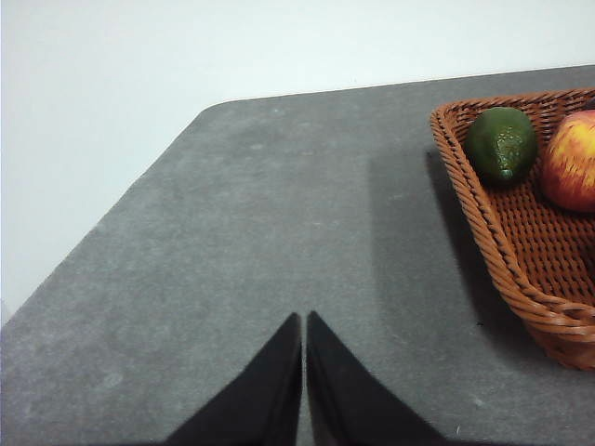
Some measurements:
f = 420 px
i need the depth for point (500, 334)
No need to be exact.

25 cm

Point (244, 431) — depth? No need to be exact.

7 cm

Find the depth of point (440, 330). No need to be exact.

26 cm

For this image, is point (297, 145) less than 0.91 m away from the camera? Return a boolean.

true

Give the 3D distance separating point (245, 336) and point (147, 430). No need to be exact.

8 cm

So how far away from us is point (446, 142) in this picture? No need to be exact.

34 cm

